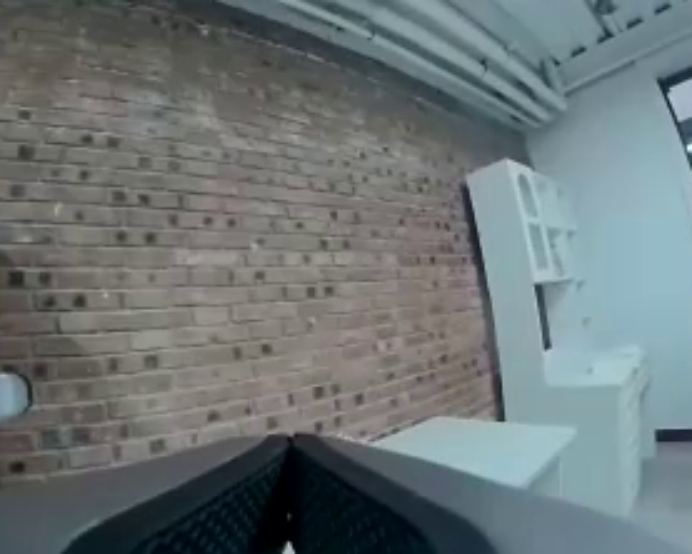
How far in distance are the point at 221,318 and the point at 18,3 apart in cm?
123.2

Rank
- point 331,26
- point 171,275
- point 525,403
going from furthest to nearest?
1. point 525,403
2. point 331,26
3. point 171,275

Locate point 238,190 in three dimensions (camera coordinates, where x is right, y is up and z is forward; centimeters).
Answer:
(-34.9, 28.3, 117.9)

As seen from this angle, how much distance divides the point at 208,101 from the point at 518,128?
2.611 meters

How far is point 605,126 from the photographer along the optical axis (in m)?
2.426

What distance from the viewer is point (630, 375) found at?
1.594m

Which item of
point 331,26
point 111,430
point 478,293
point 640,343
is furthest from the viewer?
point 640,343

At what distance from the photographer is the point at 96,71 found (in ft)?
2.992

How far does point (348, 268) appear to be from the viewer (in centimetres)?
142.8

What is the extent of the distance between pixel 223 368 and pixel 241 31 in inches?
50.80

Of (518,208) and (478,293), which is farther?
(478,293)

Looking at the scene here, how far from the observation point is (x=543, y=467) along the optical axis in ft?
3.187

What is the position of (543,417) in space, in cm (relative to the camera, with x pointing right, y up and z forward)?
(95.6, -68.0, 170.7)

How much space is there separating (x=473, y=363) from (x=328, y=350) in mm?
906

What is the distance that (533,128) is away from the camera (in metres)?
2.831

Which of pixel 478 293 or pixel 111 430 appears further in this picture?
pixel 478 293

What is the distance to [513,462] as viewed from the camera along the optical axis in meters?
1.005

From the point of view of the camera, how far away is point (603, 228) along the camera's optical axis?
2483 mm

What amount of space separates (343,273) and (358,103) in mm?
832

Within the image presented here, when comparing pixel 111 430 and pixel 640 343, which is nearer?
pixel 111 430

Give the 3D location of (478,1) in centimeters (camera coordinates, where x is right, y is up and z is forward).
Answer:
(82.9, 160.2, 188.1)

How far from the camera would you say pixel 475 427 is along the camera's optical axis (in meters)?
1.379

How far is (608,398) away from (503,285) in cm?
71.6
